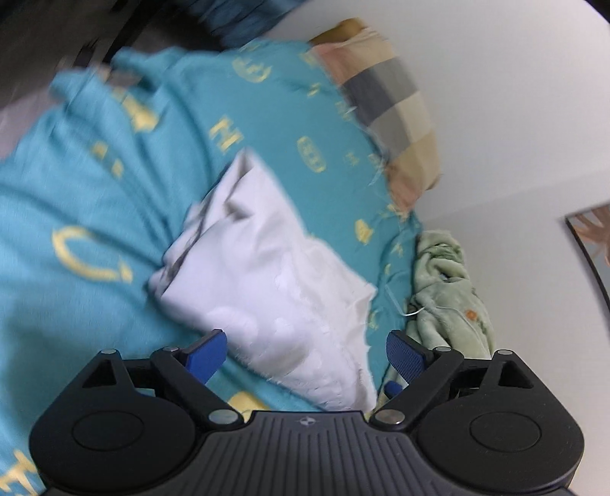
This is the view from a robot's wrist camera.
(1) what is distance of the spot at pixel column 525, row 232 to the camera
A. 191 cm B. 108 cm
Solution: B
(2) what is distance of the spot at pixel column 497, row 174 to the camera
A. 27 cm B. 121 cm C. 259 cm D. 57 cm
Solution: B
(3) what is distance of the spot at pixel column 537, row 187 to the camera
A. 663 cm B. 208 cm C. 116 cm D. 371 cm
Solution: C
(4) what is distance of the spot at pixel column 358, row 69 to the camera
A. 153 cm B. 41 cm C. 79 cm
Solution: C
